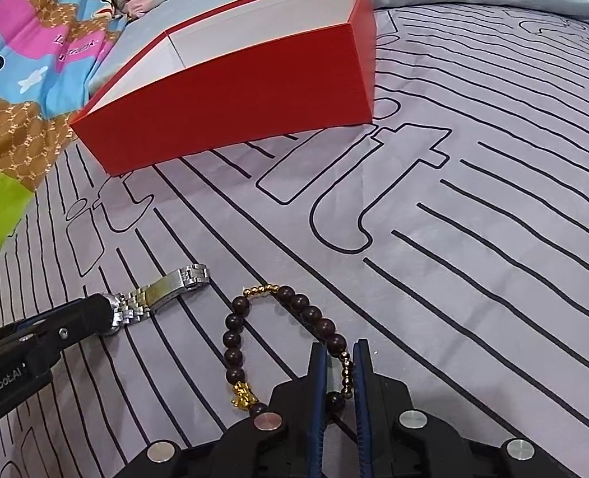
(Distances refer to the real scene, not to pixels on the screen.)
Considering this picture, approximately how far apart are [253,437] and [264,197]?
139 millimetres

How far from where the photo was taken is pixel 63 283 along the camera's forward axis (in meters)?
0.220

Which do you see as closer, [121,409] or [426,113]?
[121,409]

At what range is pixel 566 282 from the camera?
10.7 cm

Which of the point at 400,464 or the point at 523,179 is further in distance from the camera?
the point at 523,179

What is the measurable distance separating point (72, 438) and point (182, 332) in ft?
0.327

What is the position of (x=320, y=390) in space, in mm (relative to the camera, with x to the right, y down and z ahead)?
(7, 42, 90)

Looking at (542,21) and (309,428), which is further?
(542,21)

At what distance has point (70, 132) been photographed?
443mm

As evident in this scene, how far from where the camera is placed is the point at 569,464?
70mm

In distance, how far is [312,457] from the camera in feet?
0.219

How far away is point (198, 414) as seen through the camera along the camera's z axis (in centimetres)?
13.2

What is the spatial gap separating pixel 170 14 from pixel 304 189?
61.6 cm

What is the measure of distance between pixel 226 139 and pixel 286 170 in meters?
0.061

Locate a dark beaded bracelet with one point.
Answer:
[278, 335]

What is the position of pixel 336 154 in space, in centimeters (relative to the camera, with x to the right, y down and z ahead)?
(2.3, -4.8, 19.2)

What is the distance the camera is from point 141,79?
30.8 cm

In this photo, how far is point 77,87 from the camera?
451 millimetres
